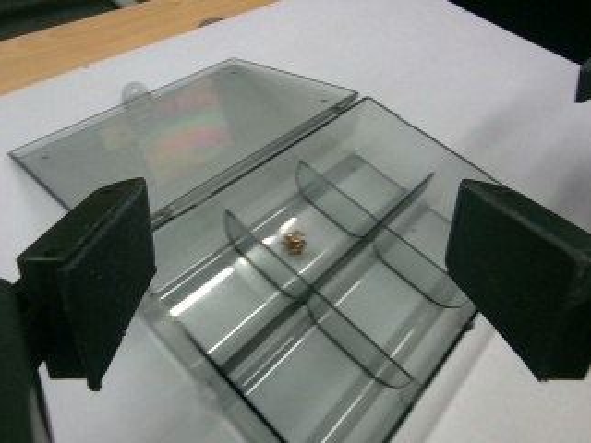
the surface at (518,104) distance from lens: 0.37 meters
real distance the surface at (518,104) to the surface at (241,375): 0.34 meters
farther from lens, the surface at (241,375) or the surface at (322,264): The surface at (322,264)
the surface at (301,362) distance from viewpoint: 0.19 meters
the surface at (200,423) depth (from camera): 0.17 meters
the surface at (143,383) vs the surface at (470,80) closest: The surface at (143,383)
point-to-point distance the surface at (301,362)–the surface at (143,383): 0.07 meters
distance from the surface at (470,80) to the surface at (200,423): 0.36 meters
